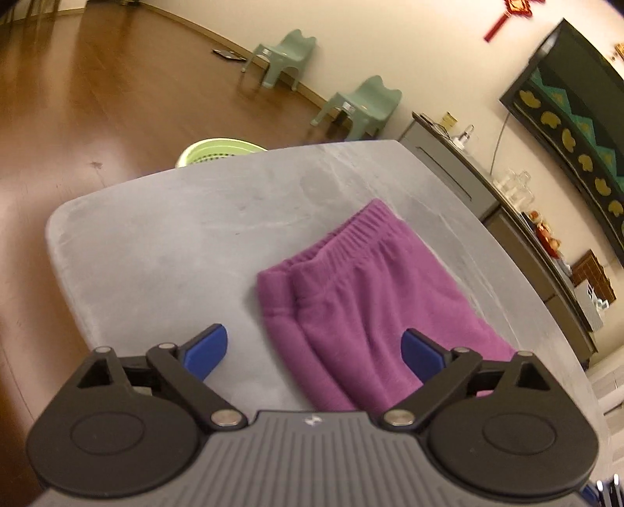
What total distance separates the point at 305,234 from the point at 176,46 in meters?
2.500

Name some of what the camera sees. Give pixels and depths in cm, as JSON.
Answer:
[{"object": "lime basket", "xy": [218, 150], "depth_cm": 58.6}, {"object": "purple trousers", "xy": [366, 296], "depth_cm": 18.8}]

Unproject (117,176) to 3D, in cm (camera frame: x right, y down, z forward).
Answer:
(-63.3, -28.7, 75.2)

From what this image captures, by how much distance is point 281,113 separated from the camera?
1.575 metres

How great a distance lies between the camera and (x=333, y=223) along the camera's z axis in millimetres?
278

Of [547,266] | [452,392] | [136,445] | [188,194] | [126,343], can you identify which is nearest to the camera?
[136,445]

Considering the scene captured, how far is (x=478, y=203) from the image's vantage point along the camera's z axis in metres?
1.283

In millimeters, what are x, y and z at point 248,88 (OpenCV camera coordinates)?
(-422, -1156, 1620)

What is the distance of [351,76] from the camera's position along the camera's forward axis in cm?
171.8

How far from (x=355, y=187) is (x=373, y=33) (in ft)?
6.215

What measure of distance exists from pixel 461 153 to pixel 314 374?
4.861ft

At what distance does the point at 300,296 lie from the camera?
170mm

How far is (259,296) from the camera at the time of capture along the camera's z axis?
0.594ft

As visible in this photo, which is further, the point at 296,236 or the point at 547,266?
the point at 547,266

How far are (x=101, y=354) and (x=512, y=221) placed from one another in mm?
1585

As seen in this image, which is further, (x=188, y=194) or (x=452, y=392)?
(x=188, y=194)

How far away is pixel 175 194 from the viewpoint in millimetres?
201

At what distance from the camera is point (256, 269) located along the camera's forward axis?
7.80 inches
